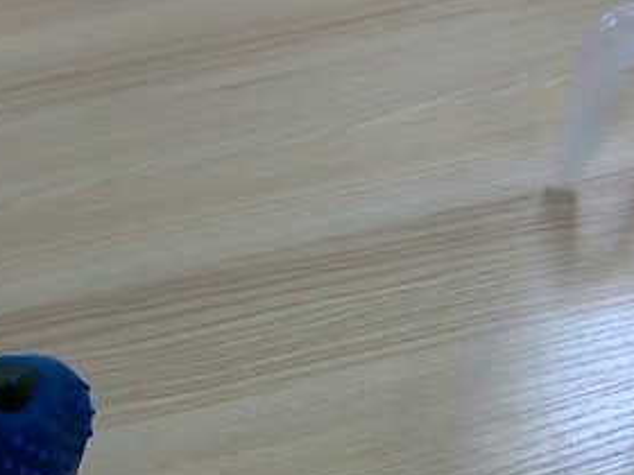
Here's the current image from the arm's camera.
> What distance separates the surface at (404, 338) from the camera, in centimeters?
38.1 cm.
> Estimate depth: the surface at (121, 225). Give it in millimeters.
453 mm.
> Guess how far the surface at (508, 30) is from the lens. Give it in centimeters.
53.3 cm.
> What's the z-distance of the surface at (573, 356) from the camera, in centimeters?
36.2 cm.
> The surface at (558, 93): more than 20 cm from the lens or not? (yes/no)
Yes.
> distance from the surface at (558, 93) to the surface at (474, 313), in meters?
0.160 m.
